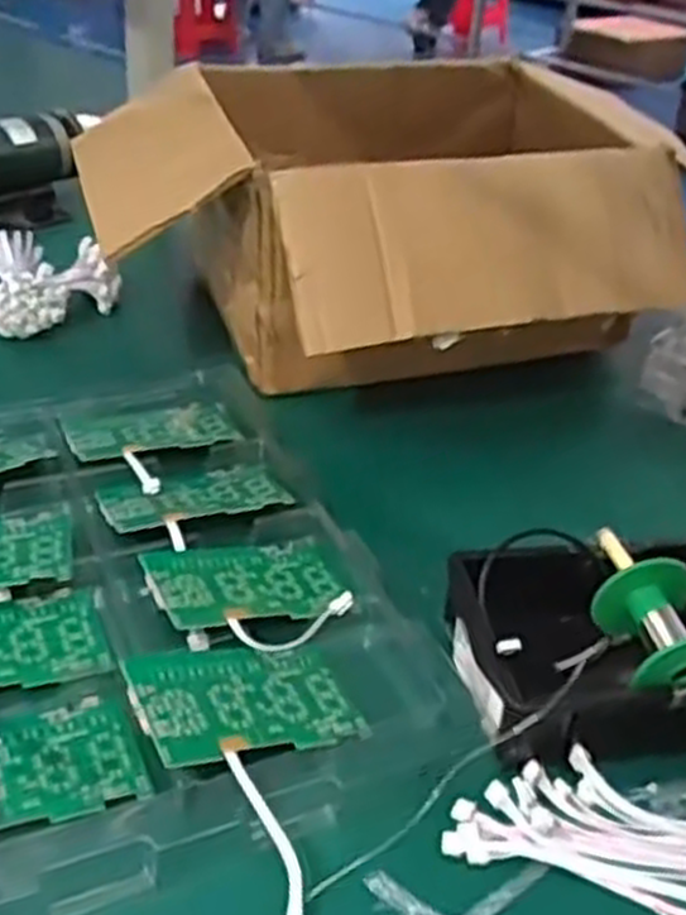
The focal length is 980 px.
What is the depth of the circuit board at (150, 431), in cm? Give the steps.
Edges: (65, 441), (231, 421)
Physical size ~ 13.9 cm
Apparent size = sqrt((231 - 65)**2 + (441 - 421)**2) = 167 px
Depth = focal length * physical size / apparent size = 980 * 13.9 / 167 = 81.6 cm
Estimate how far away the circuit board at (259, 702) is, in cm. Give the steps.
Edges: (135, 716), (340, 684)
Physical size ~ 12.0 cm
Apparent size = sqrt((340 - 135)**2 + (716 - 684)**2) = 207 px
Depth = focal length * physical size / apparent size = 980 * 12.0 / 207 = 56.8 cm
